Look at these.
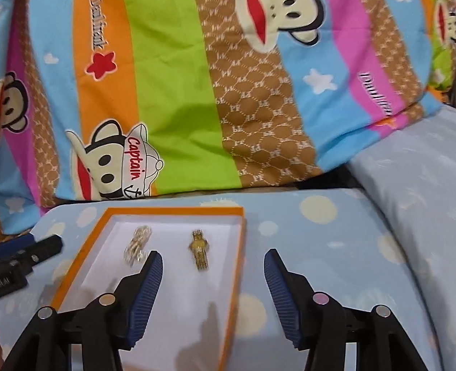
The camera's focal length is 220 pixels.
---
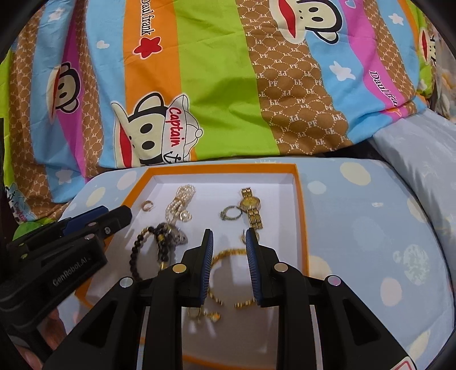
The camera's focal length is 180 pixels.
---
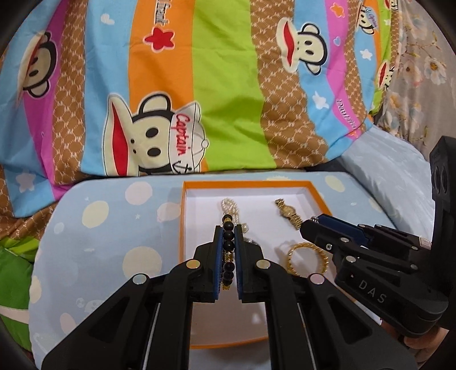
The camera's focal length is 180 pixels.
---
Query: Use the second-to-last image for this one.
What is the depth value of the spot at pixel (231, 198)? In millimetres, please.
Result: I'd estimate 211 mm.
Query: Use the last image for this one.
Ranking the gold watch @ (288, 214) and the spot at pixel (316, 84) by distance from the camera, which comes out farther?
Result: The spot at pixel (316, 84) is further.
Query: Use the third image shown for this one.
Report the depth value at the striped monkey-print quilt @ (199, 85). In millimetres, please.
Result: Around 304 mm.
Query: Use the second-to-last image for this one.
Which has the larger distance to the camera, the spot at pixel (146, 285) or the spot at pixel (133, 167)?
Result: the spot at pixel (133, 167)
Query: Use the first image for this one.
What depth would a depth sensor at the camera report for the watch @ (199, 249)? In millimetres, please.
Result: 253 mm or so.
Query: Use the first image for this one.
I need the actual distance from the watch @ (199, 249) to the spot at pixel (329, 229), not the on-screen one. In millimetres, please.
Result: Best guess: 162 mm.
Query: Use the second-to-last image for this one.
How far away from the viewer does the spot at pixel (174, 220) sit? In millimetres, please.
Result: It's roughly 196 mm from the lens.
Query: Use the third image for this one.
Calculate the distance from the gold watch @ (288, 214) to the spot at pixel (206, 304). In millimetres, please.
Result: roughly 167 mm
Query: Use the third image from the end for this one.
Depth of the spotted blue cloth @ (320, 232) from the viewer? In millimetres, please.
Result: It's roughly 256 mm from the lens.
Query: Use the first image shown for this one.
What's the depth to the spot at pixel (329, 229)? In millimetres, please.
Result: Around 256 mm.
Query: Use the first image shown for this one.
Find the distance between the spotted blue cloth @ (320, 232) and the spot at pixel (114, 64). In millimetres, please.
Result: They're about 469 mm apart.
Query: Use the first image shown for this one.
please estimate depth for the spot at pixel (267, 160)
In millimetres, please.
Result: That's 360 mm.
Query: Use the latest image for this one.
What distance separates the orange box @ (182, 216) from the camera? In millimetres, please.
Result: 203 mm.
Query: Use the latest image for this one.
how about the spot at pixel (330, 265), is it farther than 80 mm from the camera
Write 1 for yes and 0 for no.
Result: 1
